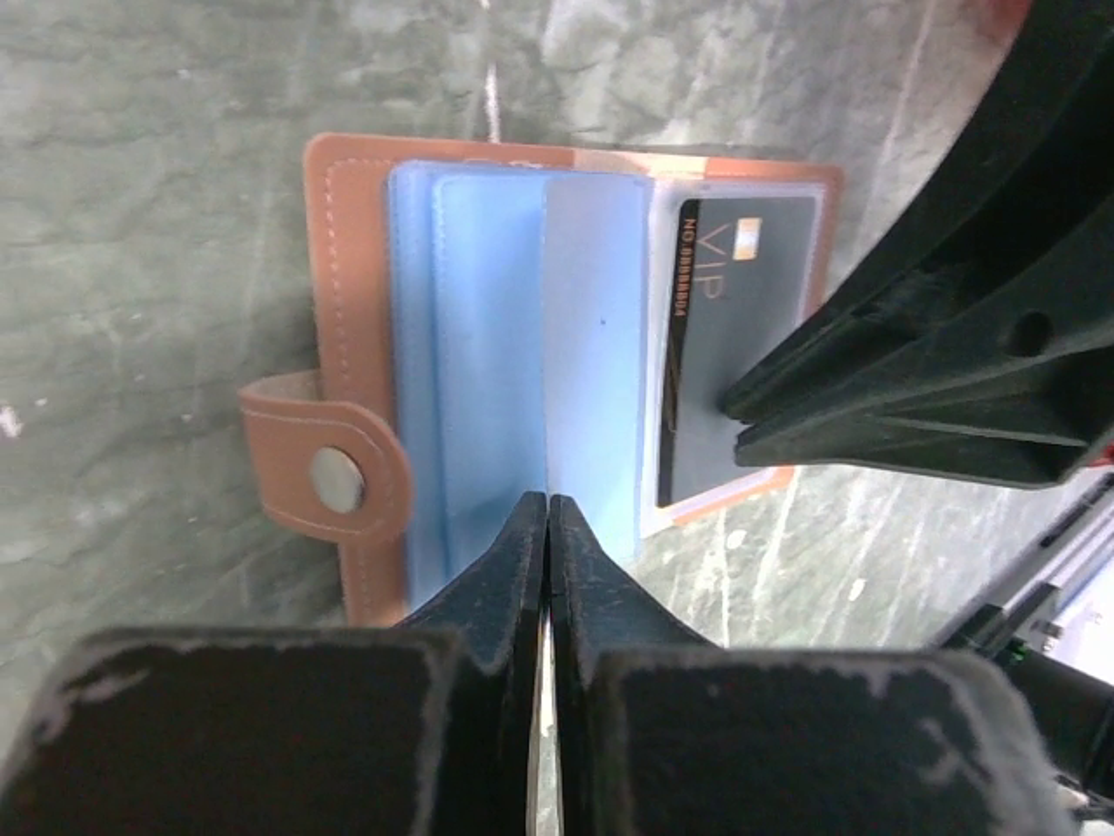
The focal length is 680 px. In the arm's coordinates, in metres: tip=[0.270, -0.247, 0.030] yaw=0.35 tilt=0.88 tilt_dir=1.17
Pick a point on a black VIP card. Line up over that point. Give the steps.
Black VIP card: at (740, 262)
Where the gripper would land: (506, 482)
Error right in the picture: about 0.073 m
Error up in the picture: about 0.050 m
Picture right, in the arm's axes = (cos(yaw), sin(yaw)) = (cos(0.35), sin(0.35)) = (0.939, 0.343)
Picture up, in the arm's axes = (-sin(yaw), cos(yaw)) = (-0.343, 0.939)
Move = error right * picture right + error up * picture up = 0.073 * (0.939, 0.343) + 0.050 * (-0.343, 0.939) = (0.051, 0.072) m
Target = tip + move = (0.270, -0.247) + (0.051, 0.072) = (0.321, -0.175) m
Distance to move = sqrt(0.051^2 + 0.072^2) = 0.088 m
Already lined up (within 0.02 m)? 0.088 >= 0.02, so no
